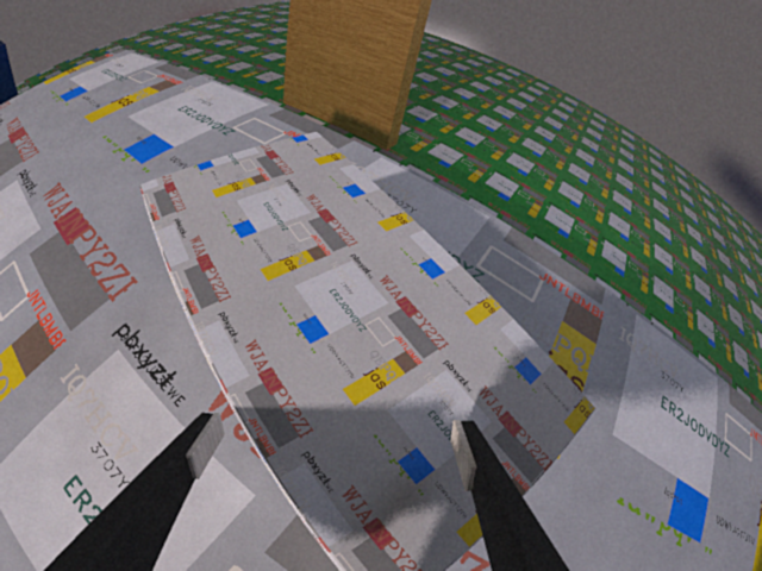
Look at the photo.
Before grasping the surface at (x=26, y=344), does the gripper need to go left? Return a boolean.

true

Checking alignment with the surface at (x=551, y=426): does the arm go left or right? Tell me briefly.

Looks like right.

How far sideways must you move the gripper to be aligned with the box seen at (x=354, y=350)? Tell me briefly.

Roughly 5 millimeters to the right for the box seen at (x=354, y=350).

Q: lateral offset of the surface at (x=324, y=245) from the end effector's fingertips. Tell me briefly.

That's 10 millimeters to the left.

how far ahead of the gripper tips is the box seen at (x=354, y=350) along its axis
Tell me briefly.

30 millimeters.

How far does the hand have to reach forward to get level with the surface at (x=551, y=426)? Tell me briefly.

I'd say 14 millimeters.

